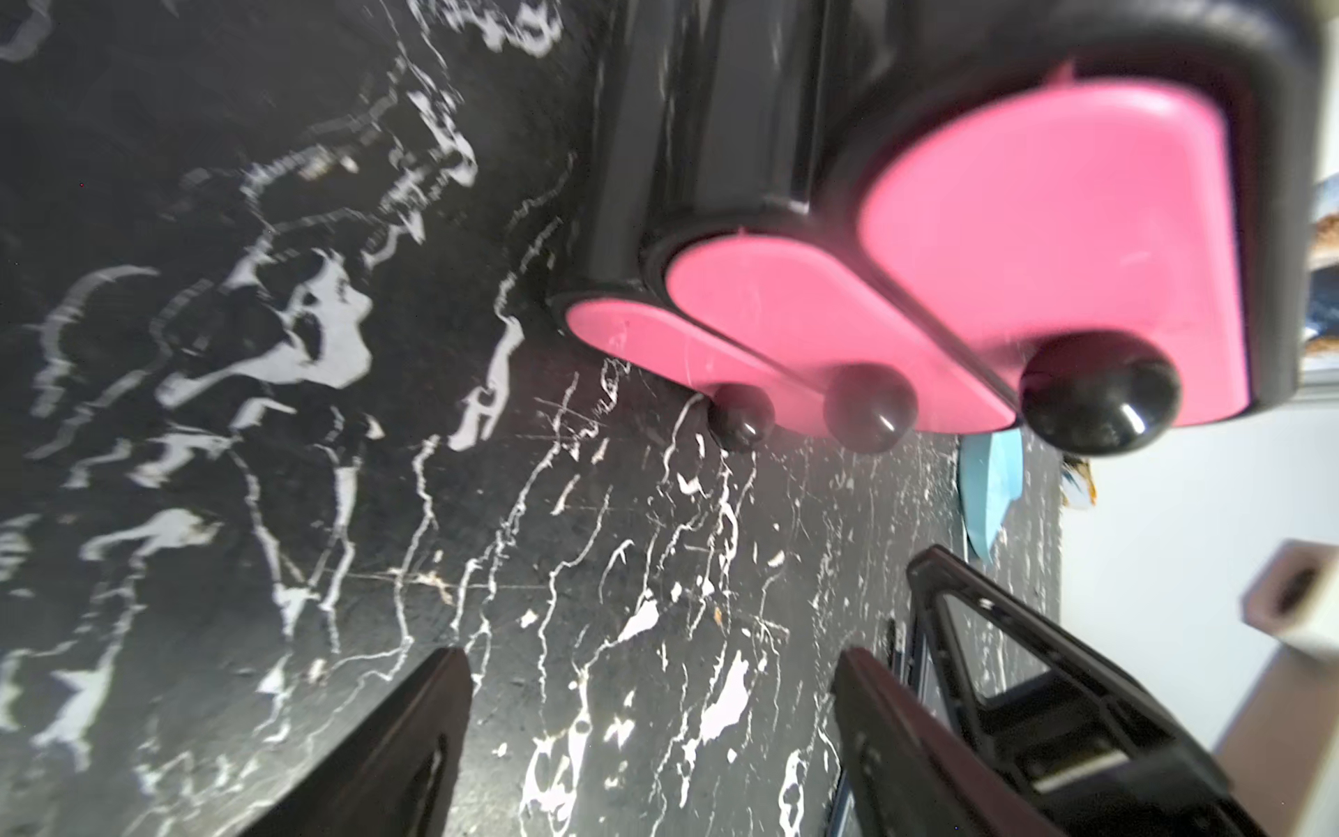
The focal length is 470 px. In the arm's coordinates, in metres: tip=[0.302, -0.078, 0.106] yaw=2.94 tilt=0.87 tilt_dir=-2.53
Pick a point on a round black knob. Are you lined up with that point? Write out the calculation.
Round black knob: pixel (1099, 390)
Going straight down, the gripper lands at: (486, 585)
Offset right in the image: about 0.085 m
Offset up in the image: about 0.055 m
Image right, in the arm's axes = (cos(yaw), sin(yaw)) = (cos(2.94), sin(2.94)) = (-0.980, 0.200)
Image up, in the arm's axes = (-sin(yaw), cos(yaw)) = (-0.200, -0.980)
Move = offset right * image right + offset up * image up = 0.085 * (-0.980, 0.200) + 0.055 * (-0.200, -0.980) = (-0.094, -0.037) m
New position = tip + move = (0.302, -0.078) + (-0.094, -0.037) = (0.208, -0.115) m
Distance to move = sqrt((-0.094)^2 + (-0.037)^2) = 0.101 m
Lined up (within 0.02 m)? 0.101 >= 0.02, so no
